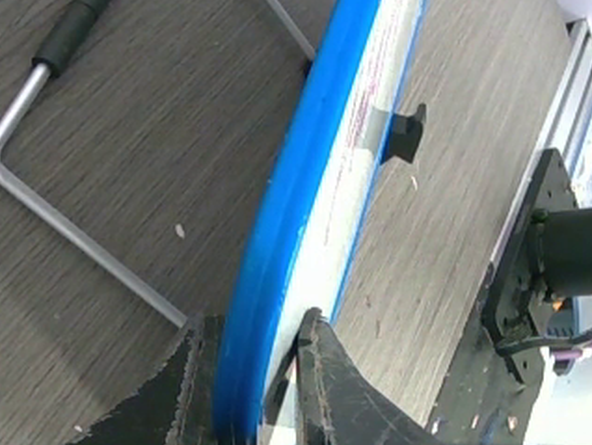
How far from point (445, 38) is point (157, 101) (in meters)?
0.263

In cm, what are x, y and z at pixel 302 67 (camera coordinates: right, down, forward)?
(0.3, -7.2, 34.6)

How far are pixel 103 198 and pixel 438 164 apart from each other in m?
0.254

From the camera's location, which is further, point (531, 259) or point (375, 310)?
point (531, 259)

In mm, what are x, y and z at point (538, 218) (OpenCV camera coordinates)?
(174, -2, 529)

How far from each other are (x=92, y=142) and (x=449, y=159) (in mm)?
272

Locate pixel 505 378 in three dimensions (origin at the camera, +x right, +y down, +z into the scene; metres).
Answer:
(0.137, 0.103, 0.481)

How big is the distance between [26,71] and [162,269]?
0.081m

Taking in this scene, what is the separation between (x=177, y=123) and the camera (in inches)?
10.85

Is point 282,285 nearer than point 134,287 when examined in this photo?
Yes

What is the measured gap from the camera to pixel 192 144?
0.281 metres

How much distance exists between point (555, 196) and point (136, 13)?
408 millimetres

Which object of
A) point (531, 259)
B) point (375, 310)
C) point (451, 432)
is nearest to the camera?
point (375, 310)

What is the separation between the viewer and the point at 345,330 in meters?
0.349

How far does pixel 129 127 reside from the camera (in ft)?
0.843

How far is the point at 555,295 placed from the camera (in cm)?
52.6

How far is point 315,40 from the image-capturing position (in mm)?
357

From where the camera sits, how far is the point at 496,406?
18.37 inches

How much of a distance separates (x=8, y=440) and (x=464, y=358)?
11.89 inches

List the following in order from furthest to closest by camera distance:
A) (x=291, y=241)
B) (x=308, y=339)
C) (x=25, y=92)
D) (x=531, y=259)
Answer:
(x=531, y=259), (x=25, y=92), (x=308, y=339), (x=291, y=241)

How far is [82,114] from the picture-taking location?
241 mm

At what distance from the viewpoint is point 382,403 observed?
9.6 cm

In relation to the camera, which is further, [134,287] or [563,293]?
[563,293]
